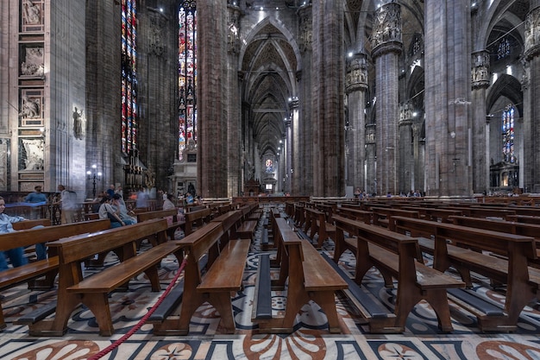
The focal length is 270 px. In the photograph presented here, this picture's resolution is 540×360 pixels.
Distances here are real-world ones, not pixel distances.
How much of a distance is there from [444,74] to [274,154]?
66369 millimetres

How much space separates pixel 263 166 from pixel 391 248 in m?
74.4

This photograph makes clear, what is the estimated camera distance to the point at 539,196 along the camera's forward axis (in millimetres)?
15820

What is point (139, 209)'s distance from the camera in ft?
28.4

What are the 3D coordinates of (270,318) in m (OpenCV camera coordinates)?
(0.00, 1.10, 2.17)

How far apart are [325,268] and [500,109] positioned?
45.5m

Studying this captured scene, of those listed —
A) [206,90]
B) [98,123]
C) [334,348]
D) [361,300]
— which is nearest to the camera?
[334,348]

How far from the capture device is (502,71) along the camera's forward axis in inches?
1115

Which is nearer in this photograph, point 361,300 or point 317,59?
point 361,300

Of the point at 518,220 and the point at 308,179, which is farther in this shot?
the point at 308,179

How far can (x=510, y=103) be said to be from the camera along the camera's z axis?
111 feet

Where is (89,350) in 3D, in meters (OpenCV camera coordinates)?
(-1.34, 1.27, 2.01)

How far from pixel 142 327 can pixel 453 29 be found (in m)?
15.1

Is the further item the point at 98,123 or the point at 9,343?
the point at 98,123

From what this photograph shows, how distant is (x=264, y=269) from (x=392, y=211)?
10.5 feet

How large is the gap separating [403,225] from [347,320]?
1.62 m

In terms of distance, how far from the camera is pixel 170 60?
25.1m

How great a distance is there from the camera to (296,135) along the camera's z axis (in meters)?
30.5

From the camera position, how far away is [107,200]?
5.11m

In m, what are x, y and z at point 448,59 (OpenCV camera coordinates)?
(7.80, -5.29, 11.88)

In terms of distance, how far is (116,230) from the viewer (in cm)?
289

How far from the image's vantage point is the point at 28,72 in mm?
10484

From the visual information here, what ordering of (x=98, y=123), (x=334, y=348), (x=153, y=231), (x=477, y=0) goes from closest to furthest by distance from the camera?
(x=334, y=348) → (x=153, y=231) → (x=98, y=123) → (x=477, y=0)
